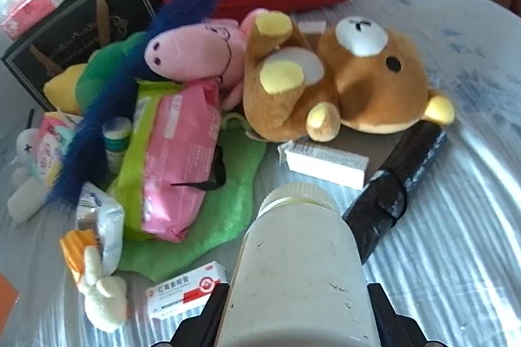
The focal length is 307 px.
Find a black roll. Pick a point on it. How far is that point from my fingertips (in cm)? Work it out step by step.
Where the fingertips would meet: at (301, 295), depth ≈ 12.9 cm
Black roll: at (398, 189), depth ≈ 22.9 cm
Ahead = object depth − fingertip depth = 22.9 − 12.9 = 10.0 cm
Right of the fingertips ≈ 7.7 cm
Down from the fingertips ≈ -5.3 cm
Distance = √(ahead² + right² + down²) = √(10.0² + 7.7² + (-5.3)²) = 13.7 cm
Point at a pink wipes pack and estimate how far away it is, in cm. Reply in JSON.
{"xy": [180, 159], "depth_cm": 23.8}
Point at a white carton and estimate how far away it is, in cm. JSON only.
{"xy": [325, 164], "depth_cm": 25.9}
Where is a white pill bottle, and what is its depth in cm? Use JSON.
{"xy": [299, 297], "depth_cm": 8.2}
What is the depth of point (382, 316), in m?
0.092
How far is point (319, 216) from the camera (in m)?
0.123
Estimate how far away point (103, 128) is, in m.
0.267
